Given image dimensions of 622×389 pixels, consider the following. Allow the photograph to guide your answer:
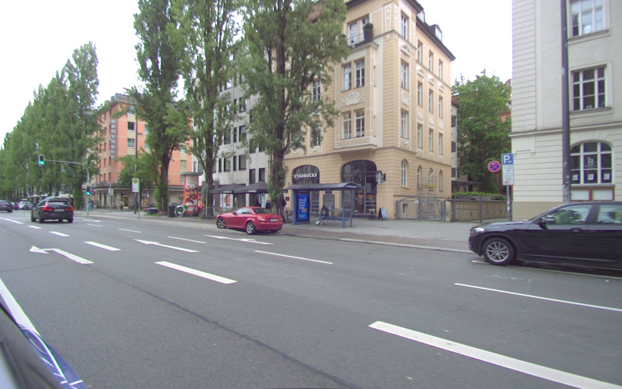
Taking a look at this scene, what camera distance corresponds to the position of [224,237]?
14.7 metres

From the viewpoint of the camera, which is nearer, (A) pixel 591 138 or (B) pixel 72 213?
(A) pixel 591 138

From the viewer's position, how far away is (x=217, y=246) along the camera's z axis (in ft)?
36.5

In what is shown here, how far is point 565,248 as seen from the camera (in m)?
7.32

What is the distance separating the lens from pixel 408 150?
2657cm

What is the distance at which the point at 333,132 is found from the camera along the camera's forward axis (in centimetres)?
2865

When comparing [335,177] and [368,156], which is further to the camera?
[335,177]

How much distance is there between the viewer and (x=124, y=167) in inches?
2240

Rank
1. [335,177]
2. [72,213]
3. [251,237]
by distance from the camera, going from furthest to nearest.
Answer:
[335,177] → [72,213] → [251,237]

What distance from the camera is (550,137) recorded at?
1833 centimetres

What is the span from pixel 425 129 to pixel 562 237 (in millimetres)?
26001

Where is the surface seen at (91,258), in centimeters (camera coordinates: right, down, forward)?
(-555, 163, 834)

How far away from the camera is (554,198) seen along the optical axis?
18.2 metres

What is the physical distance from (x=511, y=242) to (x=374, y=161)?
708 inches

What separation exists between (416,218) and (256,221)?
16.7 metres

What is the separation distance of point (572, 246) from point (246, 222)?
40.8 feet

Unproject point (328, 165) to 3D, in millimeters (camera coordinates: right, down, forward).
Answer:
(1944, -2432, 28953)

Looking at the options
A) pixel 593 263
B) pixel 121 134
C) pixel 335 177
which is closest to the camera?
pixel 593 263

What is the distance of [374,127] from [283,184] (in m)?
9.02

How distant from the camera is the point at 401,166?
2567 centimetres

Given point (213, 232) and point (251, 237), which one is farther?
point (213, 232)

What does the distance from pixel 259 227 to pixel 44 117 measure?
7769 cm

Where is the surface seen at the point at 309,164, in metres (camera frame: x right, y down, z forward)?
(0.27, -2.63, 30.60)
